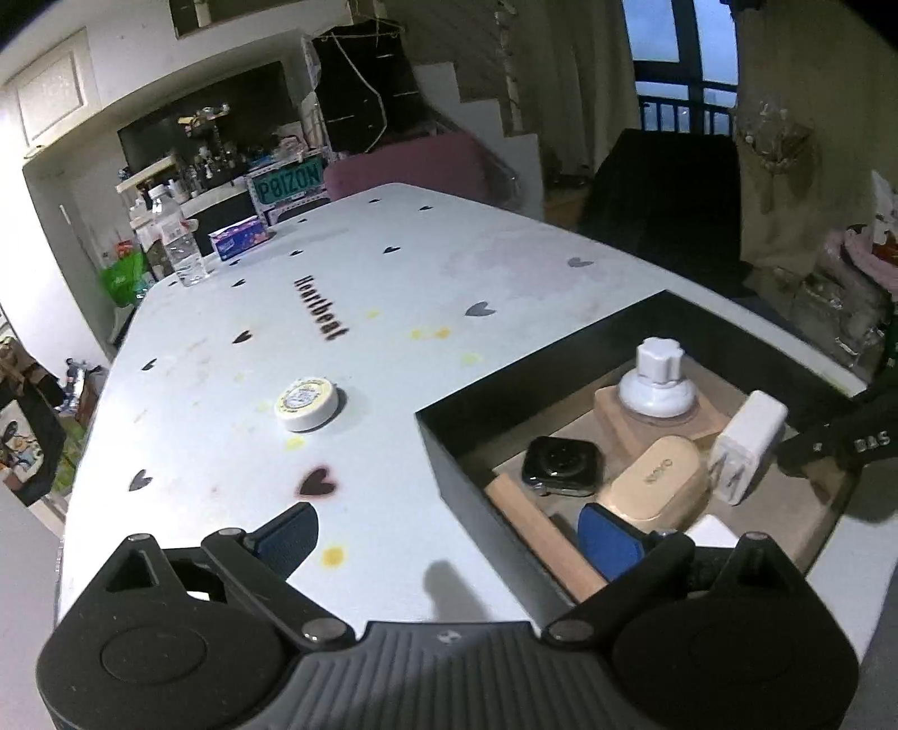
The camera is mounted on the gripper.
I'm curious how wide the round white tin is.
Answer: 51 mm.
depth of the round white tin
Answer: 305 mm.
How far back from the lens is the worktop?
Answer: 510 mm.
